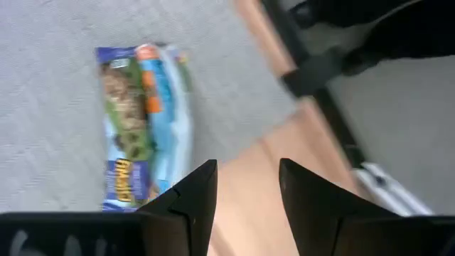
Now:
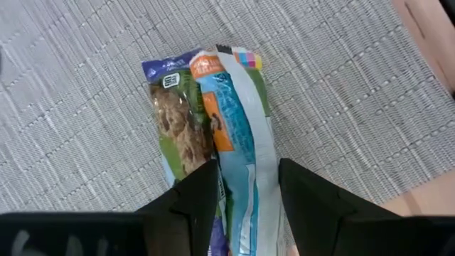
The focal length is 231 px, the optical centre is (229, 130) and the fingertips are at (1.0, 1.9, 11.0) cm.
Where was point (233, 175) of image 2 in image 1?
[160, 129]
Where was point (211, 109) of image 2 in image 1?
[148, 82]
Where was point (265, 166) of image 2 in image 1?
[183, 124]
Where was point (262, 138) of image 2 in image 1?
[183, 104]
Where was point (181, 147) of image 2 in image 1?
[123, 110]
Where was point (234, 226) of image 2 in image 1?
[157, 169]
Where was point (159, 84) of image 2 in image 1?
[108, 64]
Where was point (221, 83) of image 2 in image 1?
[157, 66]
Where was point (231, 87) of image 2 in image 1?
[164, 70]
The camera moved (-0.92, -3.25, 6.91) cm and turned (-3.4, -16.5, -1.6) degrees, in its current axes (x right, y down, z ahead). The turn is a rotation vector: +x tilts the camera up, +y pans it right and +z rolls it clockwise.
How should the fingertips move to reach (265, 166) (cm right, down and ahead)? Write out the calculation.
Match in image 1: (183, 124)
Lens distortion: small
Corrected for the turn = (183, 124) rotated by (3.4, 16.5, 1.6) degrees = (251, 110)
Parallax in y = 110 - 166 = -56 px
Pixels from centre = 110 - 130 = -20 px
Depth = (focal length * move down - pixels from centre * move ahead) / parallax = (231 * (-3.25) - (-20) * 6.91) / (-56) = (-750.75 - (-138.2)) / (-56) = -612.55 / (-56) = 10.9 cm
Right of the camera = (x - centre x) * depth / focal length = (265 - 229) * 10.9 / 231 = 1.7 cm
Down from the camera = (y - centre y) * depth / focal length = (166 - 130) * 10.9 / 231 = 1.7 cm
From the fingertips = (right, down, depth) - fingertips = (1.7, 1.7, 10.9) - (1.0, 1.9, 11.0) = (0.7, -0.2, -0.1) cm
Between the fingers? yes
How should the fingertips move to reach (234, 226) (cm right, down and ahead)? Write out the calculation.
Match in image 1: (157, 169)
Lens distortion: small
Corrected for the turn = (157, 169) rotated by (3.4, 16.5, 1.6) degrees = (225, 152)
Parallax in y = 152 - 226 = -74 px
Pixels from centre = 152 - 130 = 22 px
Depth = (focal length * move down - pixels from centre * move ahead) / parallax = (231 * (-3.25) - 22 * 6.91) / (-74) = (-750.75 - 152.02) / (-74) = -902.77 / (-74) = 12.2 cm
Right of the camera = (x - centre x) * depth / focal length = (234 - 229) * 12.2 / 231 = 0.3 cm
Down from the camera = (y - centre y) * depth / focal length = (226 - 130) * 12.2 / 231 = 5.1 cm
From the fingertips = (right, down, depth) - fingertips = (0.3, 5.1, 12.2) - (1.0, 1.9, 11.0) = (-0.7, 3.2, 1.2) cm
Between the fingers? no
